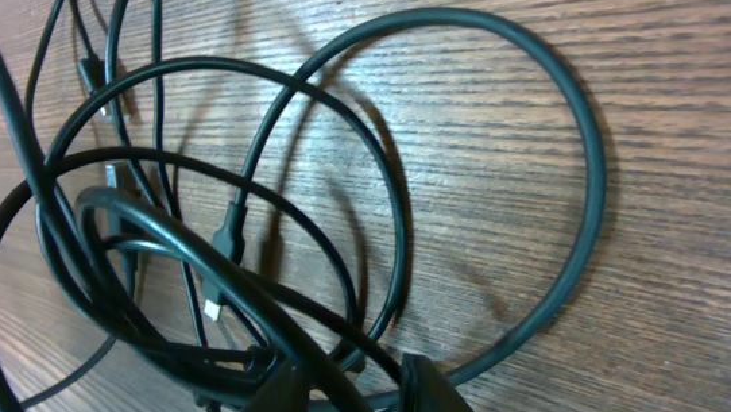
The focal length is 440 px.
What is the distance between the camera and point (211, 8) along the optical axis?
0.545 ft

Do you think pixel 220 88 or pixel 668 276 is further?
pixel 220 88

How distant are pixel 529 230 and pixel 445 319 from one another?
0.109 feet

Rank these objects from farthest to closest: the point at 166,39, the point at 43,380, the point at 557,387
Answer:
the point at 43,380, the point at 166,39, the point at 557,387

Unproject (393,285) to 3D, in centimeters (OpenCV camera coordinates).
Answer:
(0.8, 2.3, 12.5)

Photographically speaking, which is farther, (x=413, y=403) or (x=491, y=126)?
(x=491, y=126)

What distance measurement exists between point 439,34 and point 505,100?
0.026 metres

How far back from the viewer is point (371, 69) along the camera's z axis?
129mm

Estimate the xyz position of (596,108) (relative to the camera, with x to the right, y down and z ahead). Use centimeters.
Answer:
(5.2, -2.2, 9.8)

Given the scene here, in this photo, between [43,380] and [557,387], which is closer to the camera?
[557,387]

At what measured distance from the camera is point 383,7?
0.415 feet

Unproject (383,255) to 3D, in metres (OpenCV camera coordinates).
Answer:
(0.005, 0.015, 0.129)

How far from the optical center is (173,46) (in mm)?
179

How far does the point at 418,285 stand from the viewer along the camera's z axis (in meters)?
0.123

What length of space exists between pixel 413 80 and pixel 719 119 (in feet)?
0.227

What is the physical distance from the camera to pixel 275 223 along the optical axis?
0.152 metres

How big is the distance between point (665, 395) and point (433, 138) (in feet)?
0.260

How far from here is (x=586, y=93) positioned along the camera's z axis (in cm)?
9.9

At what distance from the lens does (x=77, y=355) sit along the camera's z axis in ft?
0.779

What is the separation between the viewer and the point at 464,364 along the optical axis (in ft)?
0.376

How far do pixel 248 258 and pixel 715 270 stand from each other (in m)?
0.134

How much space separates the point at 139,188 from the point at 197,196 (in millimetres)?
39

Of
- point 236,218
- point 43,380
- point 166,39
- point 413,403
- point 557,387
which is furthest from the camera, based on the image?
point 43,380
